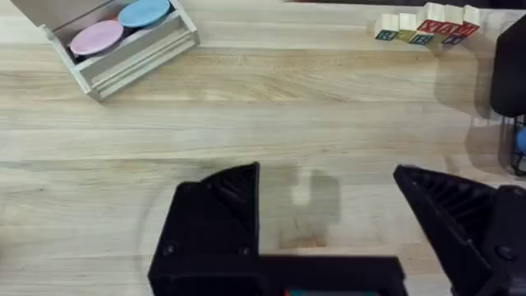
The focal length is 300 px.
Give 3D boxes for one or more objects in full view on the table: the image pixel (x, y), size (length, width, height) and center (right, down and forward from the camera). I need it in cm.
- wooden letter block: [454, 16]; [3.4, 3.1, 6.1]; [30.0, -20.3, 50.7] cm
- wooden letter block: [472, 21]; [3.3, 2.5, 6.1]; [33.0, -20.2, 50.9] cm
- wooden letter block: [386, 27]; [3.4, 3.3, 3.1]; [20.6, -20.3, 51.4] cm
- wooden letter block: [408, 25]; [3.5, 3.0, 3.3]; [24.0, -20.4, 51.6] cm
- wooden letter block: [421, 38]; [3.2, 0.9, 2.9]; [26.9, -18.5, 51.7] cm

